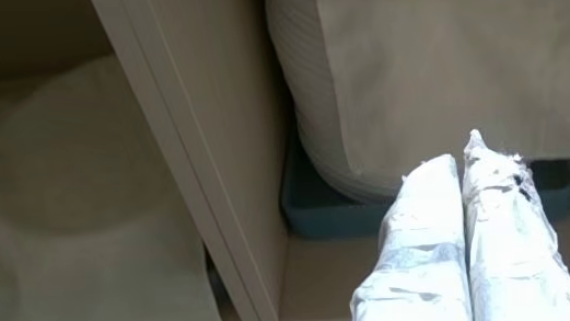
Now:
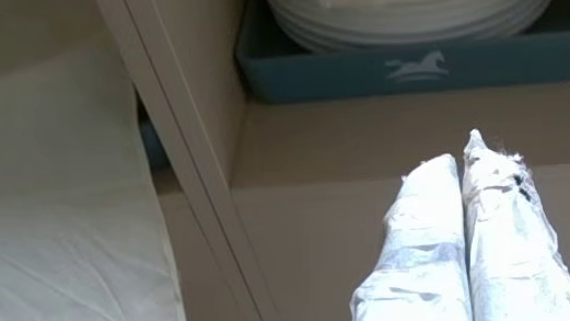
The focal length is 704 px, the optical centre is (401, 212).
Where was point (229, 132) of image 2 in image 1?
[279, 273]
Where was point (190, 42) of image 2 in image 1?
[254, 218]
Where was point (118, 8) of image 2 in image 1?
[206, 209]
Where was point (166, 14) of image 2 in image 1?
[240, 209]
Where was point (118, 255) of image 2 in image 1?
out of view
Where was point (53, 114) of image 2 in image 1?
[139, 263]
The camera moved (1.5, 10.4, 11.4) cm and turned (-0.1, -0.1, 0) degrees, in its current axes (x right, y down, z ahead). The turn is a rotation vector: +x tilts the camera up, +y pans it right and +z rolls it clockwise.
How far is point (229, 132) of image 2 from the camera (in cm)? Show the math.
In image 1: (279, 273)
Lens distortion: small
Corrected for the turn = (279, 273) rotated by (0.1, 0.1, 0) degrees = (280, 272)
Disparity in y = 272 − 132 = 140 px
Pixels from centre = 272 − 212 = 60 px
Depth = (focal length × move down − pixels from centre × move ahead) ÷ disparity = (704 × 10.4 − 60 × 11.4) ÷ 140 = (7321.6 − 684) ÷ 140 = 6637.6 ÷ 140 = 47.4 cm
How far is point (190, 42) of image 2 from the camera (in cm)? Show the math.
In image 1: (254, 218)
Lens distortion: small
Corrected for the turn = (254, 218) rotated by (0.1, 0.1, 0) degrees = (255, 217)
Disparity in y = 217 − 42 = 175 px
Pixels from centre = 217 − 212 = 5 px
Depth = (focal length × move down − pixels from centre × move ahead) ÷ disparity = (704 × 10.4 − 5 × 11.4) ÷ 175 = (7321.6 − 57) ÷ 175 = 7264.6 ÷ 175 = 41.5 cm
